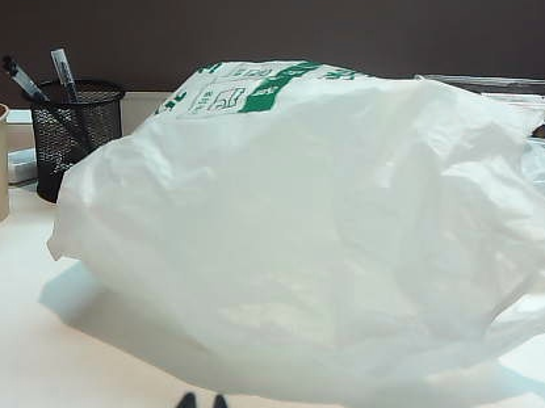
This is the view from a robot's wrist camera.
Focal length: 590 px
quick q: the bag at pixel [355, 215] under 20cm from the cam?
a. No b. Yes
a
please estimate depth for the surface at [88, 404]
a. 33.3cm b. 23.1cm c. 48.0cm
a
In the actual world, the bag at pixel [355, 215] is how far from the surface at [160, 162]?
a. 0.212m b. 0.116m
b
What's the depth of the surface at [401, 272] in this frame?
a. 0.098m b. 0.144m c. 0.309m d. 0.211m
c
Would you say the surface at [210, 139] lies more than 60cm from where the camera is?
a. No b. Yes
a
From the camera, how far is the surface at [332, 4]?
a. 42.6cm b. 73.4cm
b
